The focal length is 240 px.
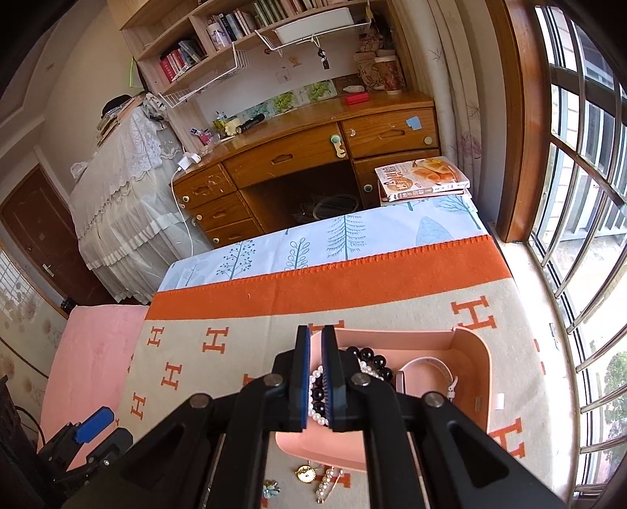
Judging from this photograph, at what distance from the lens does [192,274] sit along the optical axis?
1.550 ft

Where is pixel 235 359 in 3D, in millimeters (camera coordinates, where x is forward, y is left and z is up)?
(298, 107, -122)

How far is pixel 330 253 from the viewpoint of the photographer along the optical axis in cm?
36.8

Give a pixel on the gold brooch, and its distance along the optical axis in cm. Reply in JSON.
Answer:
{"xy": [307, 474], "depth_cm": 17.4}

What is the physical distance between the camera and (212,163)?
34.56 inches

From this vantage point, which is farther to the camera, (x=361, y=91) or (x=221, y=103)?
(x=221, y=103)

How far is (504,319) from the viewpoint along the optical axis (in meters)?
0.20

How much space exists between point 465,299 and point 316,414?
0.21 metres

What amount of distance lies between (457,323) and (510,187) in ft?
2.00

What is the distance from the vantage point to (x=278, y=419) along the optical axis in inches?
2.67

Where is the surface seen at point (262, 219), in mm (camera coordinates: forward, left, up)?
(1130, 251, 245)

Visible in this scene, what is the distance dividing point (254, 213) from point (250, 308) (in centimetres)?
83.3

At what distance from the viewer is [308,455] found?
163 millimetres

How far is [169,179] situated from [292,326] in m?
1.21

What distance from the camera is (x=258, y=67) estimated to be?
931 mm

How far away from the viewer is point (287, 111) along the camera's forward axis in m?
1.12

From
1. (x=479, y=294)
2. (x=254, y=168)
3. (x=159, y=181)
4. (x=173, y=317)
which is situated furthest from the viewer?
(x=159, y=181)

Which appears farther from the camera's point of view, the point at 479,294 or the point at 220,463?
the point at 479,294
